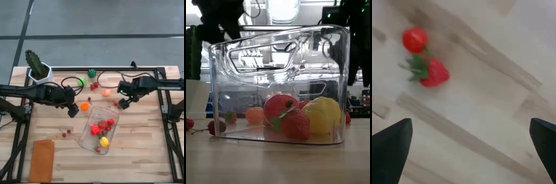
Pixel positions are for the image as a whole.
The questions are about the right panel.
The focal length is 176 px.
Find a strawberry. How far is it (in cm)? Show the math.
Position in the image: (434, 73)
Edge pixels: (414, 54), (435, 86)
Apparent span = √((435 - 414)² + (86 - 54)²) = 38 px
Actual span ≈ 3.8 cm
Distance from the camera = focal length × actual span / apparent span = 176 × 3.8 / 38 = 17.6 cm
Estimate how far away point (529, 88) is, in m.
0.210
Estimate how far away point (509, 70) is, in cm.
20.5
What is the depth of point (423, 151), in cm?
22.4
